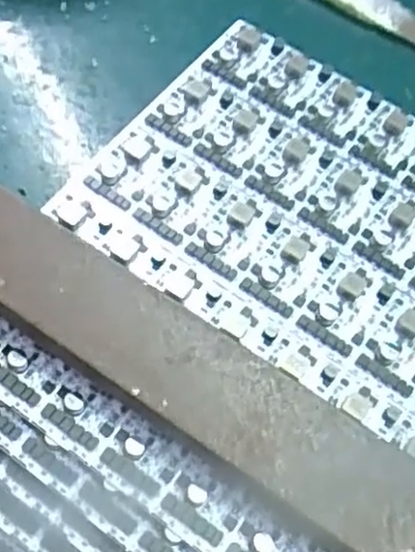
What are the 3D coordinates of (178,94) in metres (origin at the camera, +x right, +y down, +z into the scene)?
(-0.012, -0.075, 0.290)

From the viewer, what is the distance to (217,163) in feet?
0.898

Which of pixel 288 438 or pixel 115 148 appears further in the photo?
pixel 115 148

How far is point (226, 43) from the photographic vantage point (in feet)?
1.005

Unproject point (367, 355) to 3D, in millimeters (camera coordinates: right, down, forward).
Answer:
(55, 28, 238)

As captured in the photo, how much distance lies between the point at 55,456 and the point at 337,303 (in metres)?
0.113

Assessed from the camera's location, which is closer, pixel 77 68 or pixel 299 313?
pixel 299 313

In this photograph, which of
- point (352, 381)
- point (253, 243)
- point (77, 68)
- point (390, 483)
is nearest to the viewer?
point (390, 483)

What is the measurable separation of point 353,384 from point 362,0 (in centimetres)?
24.1

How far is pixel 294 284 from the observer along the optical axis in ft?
0.820

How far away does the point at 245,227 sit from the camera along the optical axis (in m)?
0.259

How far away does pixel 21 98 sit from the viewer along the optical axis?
0.342 meters

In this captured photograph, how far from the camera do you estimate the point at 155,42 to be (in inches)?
14.79

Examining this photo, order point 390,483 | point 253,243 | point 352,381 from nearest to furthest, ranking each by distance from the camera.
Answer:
point 390,483, point 352,381, point 253,243

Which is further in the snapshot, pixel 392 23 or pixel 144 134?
pixel 392 23

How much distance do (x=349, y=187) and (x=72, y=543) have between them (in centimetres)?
16.9

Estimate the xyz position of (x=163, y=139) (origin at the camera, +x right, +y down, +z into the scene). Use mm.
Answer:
(-18, -54, 277)

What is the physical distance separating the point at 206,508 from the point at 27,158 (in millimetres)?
198

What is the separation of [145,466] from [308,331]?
7.5 cm

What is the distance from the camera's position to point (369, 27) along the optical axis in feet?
1.255

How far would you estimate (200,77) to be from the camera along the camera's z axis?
0.973 ft

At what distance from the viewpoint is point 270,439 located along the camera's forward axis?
199 mm

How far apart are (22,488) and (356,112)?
0.202 m
